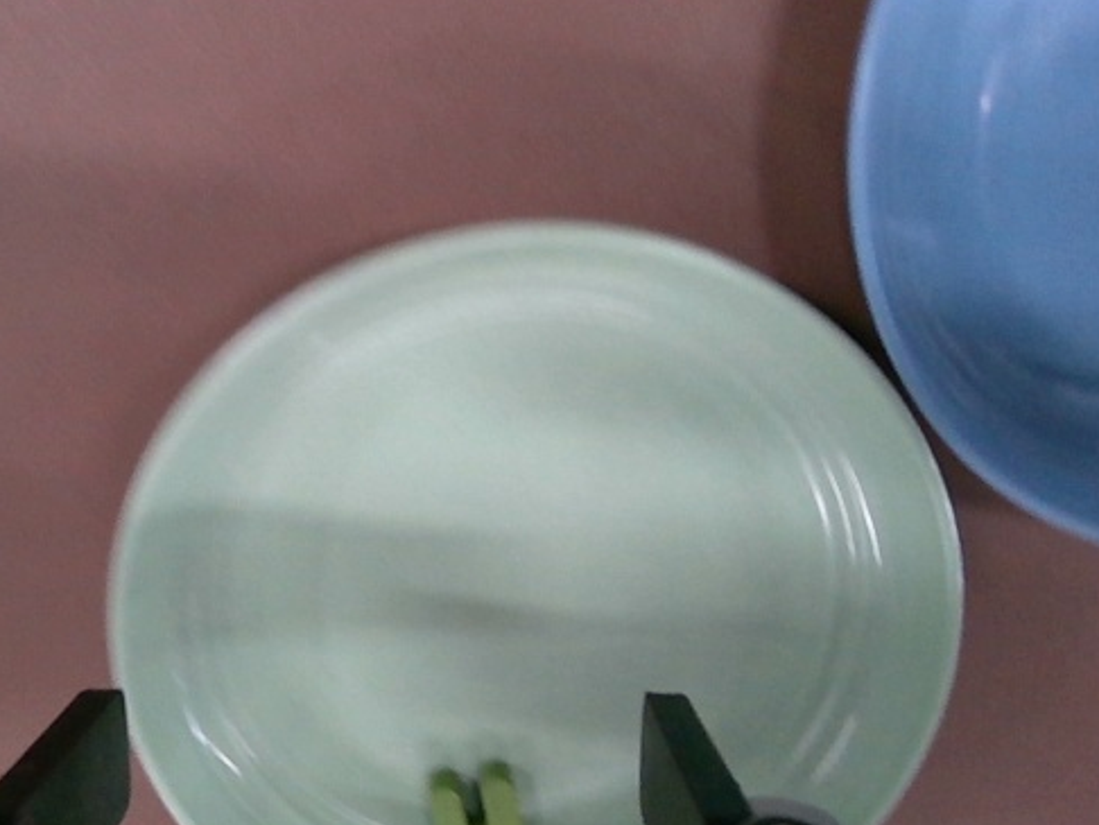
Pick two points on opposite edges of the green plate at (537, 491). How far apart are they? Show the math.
True span ≈ 19.3 cm
Edge pixels: (109, 584), (962, 584)
Apparent span = 962 - 109 = 853 px
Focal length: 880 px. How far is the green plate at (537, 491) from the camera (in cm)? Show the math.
Depth = focal length · true span / apparent span = 880 · 19.3 / 853 = 19.9 cm
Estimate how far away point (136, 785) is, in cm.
24.6
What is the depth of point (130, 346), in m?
0.213
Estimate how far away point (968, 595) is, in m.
0.228
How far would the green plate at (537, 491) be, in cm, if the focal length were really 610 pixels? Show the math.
Depth = focal length · true span / apparent span = 610 · 19.3 / 853 = 13.8 cm
